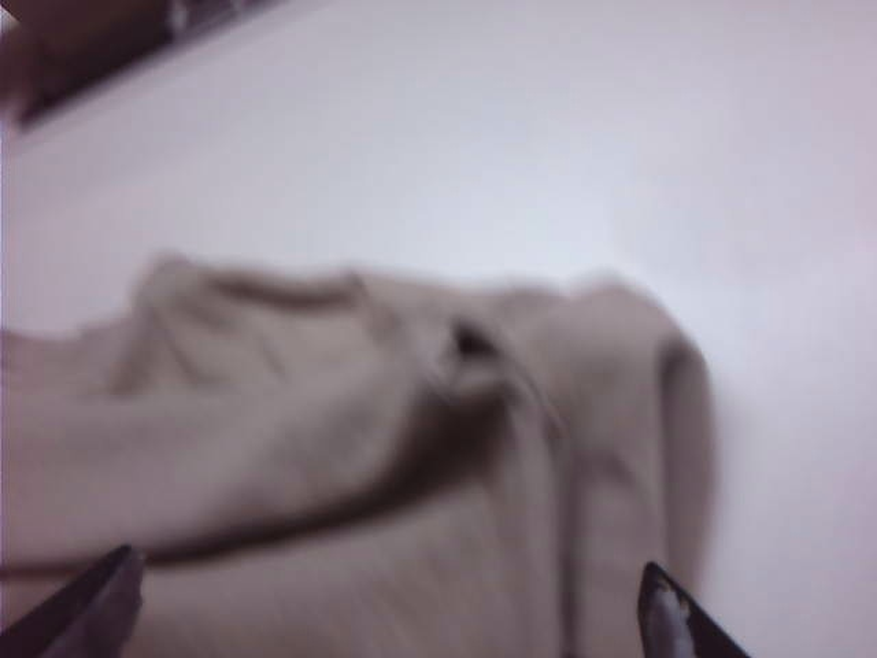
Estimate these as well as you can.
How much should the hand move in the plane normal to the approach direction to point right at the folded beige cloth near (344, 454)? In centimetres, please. Left 1.9 centimetres and down 3.2 centimetres.
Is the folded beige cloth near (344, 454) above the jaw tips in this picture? Yes.
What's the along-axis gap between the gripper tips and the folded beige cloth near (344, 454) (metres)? About 0.059 metres.
